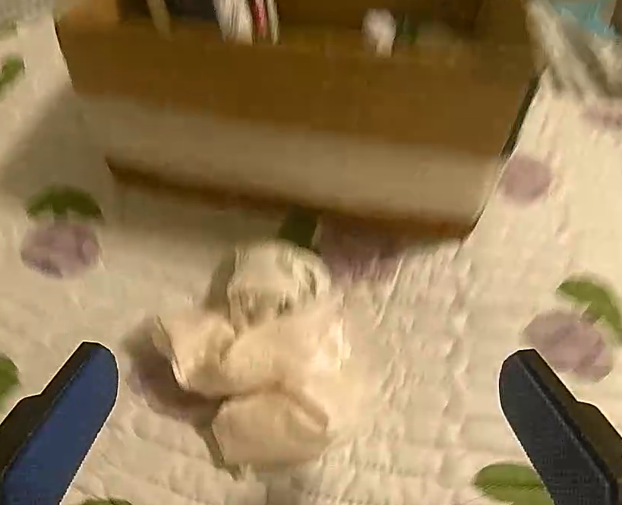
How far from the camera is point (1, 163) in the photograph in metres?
0.267

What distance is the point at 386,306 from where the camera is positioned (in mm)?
221

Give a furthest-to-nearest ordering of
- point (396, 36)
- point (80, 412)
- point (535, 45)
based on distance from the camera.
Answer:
point (396, 36) > point (535, 45) > point (80, 412)

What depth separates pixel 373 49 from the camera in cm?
15.3

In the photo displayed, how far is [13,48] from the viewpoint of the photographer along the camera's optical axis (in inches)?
12.36

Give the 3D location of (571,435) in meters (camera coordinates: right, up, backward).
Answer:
(0.048, -0.035, -0.072)

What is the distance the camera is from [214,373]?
16.4 centimetres

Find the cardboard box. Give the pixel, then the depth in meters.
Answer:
(311, 99), 0.175 meters

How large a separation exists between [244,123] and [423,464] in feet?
0.520

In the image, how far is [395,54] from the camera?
0.500ft

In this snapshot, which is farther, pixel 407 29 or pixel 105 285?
pixel 407 29

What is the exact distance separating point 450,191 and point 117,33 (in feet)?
0.529

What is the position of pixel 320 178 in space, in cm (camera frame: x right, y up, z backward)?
(0.4, 3.4, -21.3)

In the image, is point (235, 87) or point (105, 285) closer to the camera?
point (235, 87)

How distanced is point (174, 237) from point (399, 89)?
0.143 m

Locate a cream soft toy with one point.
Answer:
(263, 362)

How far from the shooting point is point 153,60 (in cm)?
17.3

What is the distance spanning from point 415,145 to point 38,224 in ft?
0.697

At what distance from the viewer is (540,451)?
0.084 meters
